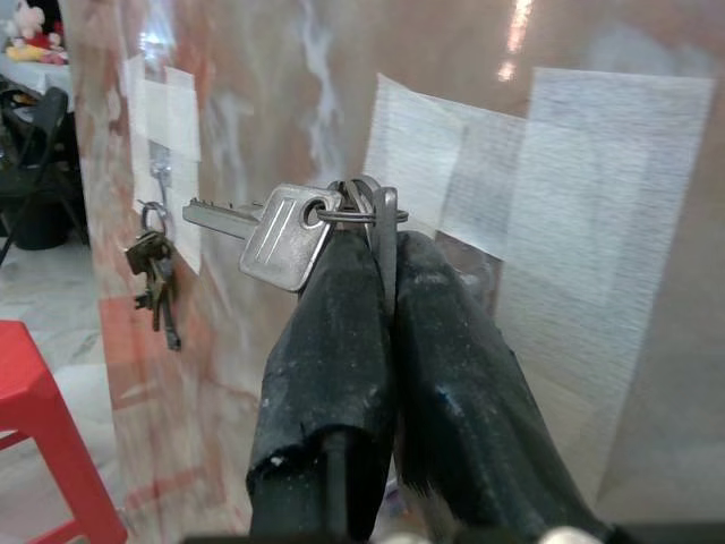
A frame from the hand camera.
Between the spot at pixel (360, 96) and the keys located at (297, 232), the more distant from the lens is the spot at pixel (360, 96).
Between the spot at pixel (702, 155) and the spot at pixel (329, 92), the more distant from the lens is the spot at pixel (329, 92).
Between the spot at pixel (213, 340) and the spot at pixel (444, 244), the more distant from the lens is the spot at pixel (213, 340).
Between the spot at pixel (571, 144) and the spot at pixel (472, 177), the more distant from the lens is the spot at pixel (472, 177).
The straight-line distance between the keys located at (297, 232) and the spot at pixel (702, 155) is 8cm.
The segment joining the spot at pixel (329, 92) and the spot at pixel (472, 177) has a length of 6cm.
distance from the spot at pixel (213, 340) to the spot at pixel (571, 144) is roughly 21cm
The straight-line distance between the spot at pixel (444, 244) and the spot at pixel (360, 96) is 6cm.
